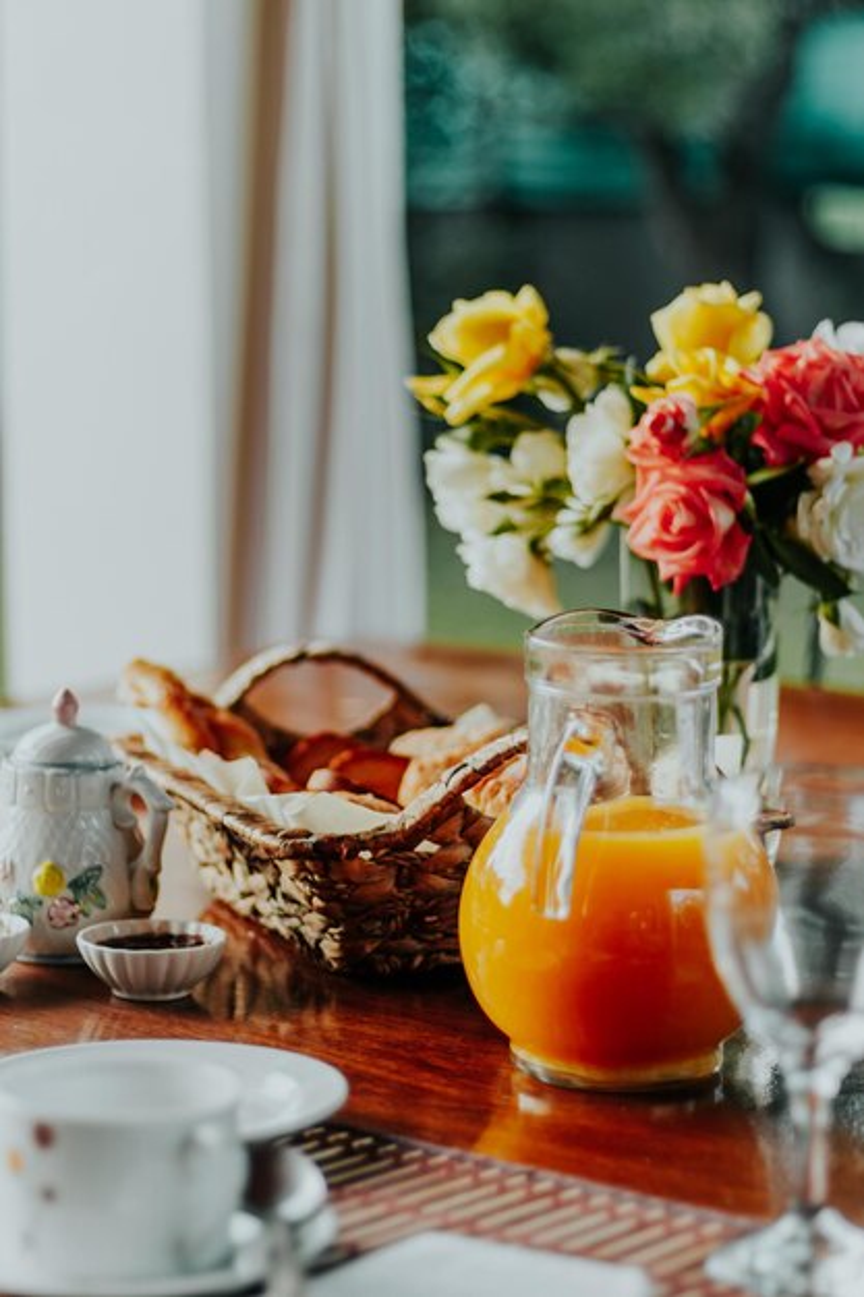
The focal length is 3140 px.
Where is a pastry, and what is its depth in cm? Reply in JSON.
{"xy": [197, 719], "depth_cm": 187.7}
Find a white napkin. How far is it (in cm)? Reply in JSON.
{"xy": [477, 1273], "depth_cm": 128.6}
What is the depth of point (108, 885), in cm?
169.3
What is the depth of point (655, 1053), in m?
1.484
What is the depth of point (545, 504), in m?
1.885
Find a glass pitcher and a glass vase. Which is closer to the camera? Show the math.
Glass pitcher: pixel (606, 860), depth ≈ 146.5 cm
Glass vase: pixel (738, 653), depth ≈ 183.8 cm
Depths: 146.5 < 183.8
Answer: glass pitcher
